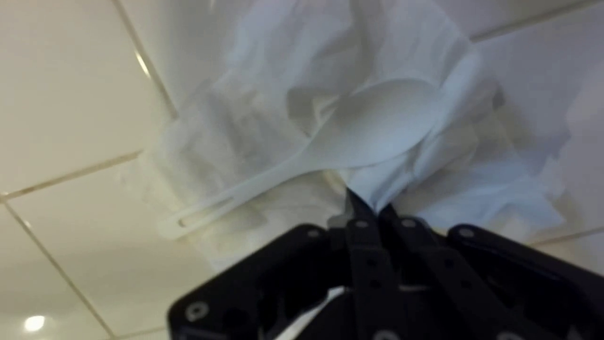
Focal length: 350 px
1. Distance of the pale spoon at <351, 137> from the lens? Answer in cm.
15.4 cm
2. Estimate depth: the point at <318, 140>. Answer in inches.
6.2 in
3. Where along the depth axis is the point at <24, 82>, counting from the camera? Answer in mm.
154 mm
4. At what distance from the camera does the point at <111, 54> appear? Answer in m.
0.147 m
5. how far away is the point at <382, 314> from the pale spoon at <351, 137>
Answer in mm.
91 mm
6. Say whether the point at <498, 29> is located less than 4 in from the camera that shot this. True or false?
False
